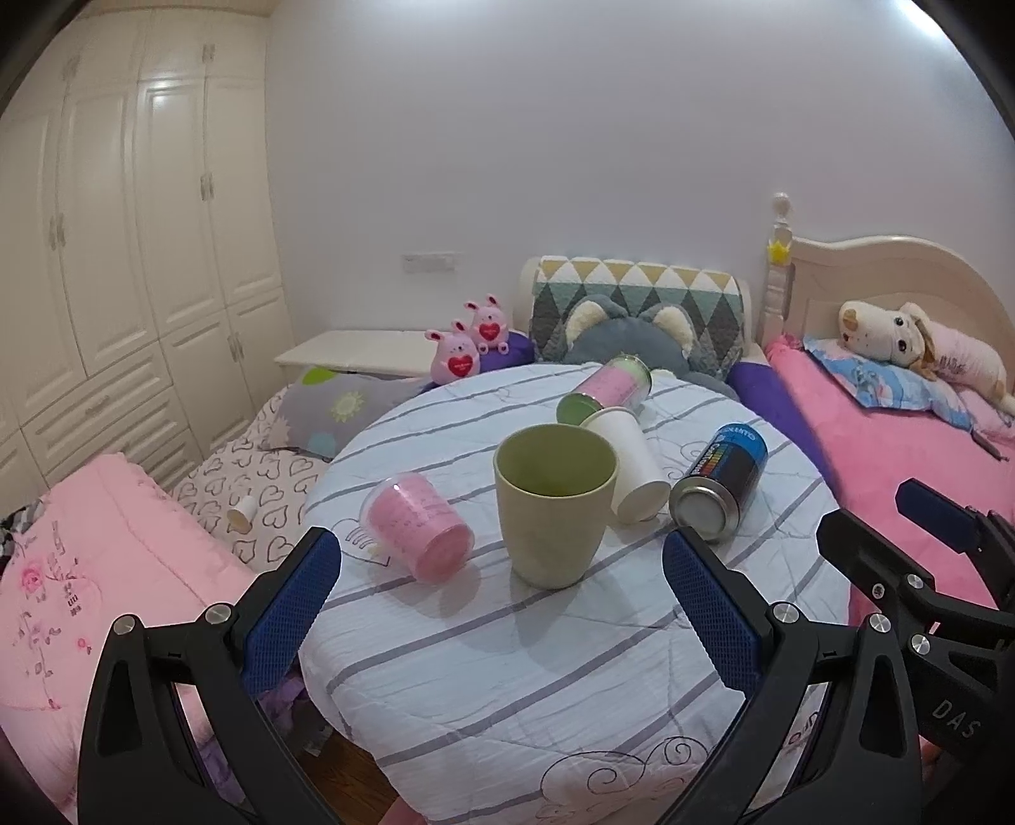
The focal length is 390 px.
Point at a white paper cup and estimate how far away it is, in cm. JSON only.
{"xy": [639, 497], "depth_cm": 29.1}
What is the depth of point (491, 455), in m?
0.405
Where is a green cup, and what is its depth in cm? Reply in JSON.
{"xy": [555, 474], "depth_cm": 27.1}
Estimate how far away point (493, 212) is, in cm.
122.8
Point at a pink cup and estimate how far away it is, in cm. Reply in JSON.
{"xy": [403, 511], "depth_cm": 26.1}
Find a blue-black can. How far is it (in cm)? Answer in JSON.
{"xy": [710, 499], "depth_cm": 25.8}
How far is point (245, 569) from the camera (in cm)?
56.0
